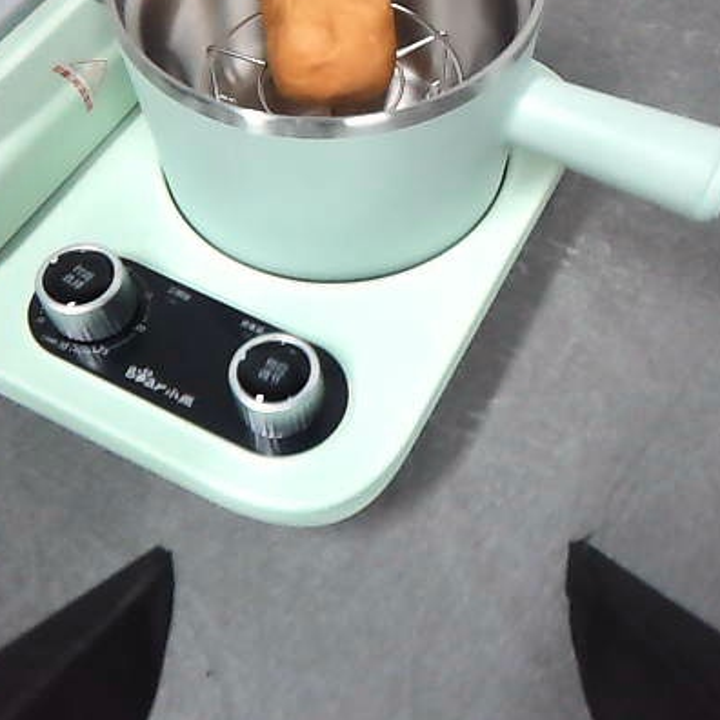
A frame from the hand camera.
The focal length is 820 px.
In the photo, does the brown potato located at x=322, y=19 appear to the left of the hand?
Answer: Yes
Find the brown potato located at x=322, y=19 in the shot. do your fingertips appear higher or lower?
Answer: Lower
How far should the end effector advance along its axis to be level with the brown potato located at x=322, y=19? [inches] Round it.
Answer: 9
